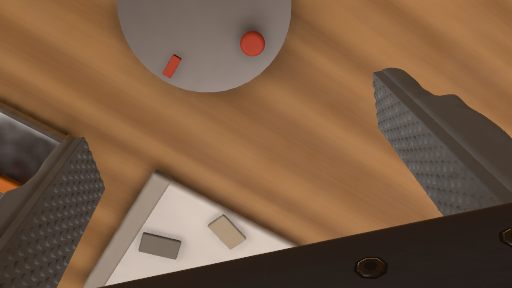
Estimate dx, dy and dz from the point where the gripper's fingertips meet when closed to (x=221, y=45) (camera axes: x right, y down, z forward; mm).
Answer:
(-20, -78, 213)

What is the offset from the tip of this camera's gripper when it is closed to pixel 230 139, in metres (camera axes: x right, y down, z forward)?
(-0.016, 0.000, 0.272)

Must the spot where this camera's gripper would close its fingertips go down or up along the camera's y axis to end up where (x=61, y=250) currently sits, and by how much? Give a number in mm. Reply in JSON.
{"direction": "down", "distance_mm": 37}

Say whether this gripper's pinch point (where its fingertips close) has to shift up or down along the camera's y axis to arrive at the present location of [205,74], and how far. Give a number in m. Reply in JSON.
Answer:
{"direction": "up", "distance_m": 0.055}

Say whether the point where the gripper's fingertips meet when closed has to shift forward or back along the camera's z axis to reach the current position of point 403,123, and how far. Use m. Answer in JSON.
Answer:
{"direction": "back", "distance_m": 0.035}

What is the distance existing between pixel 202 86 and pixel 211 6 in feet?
0.22

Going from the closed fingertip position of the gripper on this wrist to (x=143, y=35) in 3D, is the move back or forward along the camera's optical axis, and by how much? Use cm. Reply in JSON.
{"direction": "forward", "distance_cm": 20.8}

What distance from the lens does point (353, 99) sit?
446 mm

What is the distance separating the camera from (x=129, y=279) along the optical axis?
508 mm

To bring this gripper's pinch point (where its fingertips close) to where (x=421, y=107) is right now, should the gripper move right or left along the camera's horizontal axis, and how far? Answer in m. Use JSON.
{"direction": "right", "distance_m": 0.057}

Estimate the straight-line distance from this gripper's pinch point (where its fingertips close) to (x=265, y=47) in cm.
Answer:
22.9

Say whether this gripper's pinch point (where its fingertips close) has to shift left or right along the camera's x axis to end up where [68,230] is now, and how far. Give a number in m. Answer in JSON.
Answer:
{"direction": "left", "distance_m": 0.051}

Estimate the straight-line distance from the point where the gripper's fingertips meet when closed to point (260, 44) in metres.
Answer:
0.21

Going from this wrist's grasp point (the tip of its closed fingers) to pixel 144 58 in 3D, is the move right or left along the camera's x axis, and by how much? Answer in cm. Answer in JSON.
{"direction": "left", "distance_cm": 8.5}

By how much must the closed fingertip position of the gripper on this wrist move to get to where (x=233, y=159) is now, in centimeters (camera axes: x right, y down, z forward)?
(-1.3, 1.9, 28.1)

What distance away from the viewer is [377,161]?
0.47 metres

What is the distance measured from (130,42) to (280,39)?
0.12 m

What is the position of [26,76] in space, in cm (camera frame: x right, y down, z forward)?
(-20.4, -6.0, 42.5)

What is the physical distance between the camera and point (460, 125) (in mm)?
122

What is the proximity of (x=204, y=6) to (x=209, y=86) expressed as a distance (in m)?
0.07
